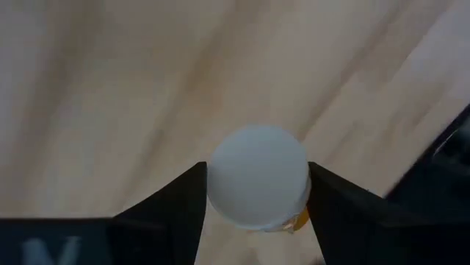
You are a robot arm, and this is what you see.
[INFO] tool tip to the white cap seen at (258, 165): 0.013 m.
